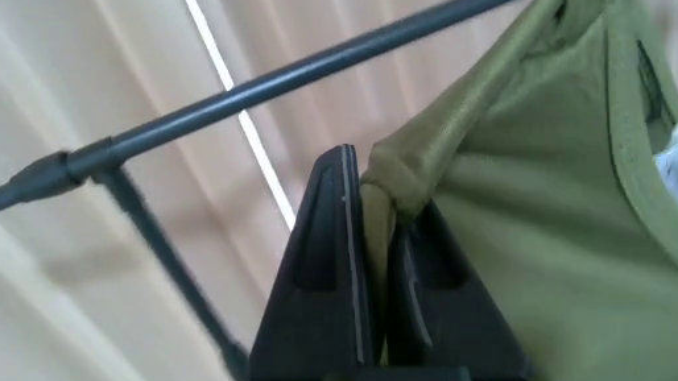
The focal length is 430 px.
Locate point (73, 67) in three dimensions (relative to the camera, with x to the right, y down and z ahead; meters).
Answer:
(-0.315, -0.146, 0.495)

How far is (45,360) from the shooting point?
69.7 centimetres

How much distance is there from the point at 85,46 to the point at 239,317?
50.3 centimetres

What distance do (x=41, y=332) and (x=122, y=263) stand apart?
0.626ft

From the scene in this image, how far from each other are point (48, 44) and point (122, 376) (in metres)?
0.568

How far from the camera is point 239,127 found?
0.585 metres

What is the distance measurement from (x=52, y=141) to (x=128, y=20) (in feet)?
0.604

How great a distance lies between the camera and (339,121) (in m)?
0.630

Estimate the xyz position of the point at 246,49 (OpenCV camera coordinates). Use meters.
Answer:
(-0.119, -0.180, 0.539)

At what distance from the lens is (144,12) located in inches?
18.95

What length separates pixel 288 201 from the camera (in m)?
0.669

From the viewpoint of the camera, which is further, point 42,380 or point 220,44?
point 42,380

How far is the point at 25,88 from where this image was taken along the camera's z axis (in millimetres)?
488

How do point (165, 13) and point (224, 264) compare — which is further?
point (224, 264)

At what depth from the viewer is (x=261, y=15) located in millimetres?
523

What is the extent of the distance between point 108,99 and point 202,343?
44.9 centimetres

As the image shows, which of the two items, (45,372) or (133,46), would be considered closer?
(133,46)

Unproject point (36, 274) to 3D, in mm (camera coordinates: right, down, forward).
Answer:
(-442, 124, 613)

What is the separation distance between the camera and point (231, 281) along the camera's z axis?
72.6 cm

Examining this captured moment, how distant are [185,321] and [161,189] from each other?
9.68 inches

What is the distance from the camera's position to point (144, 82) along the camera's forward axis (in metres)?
0.521
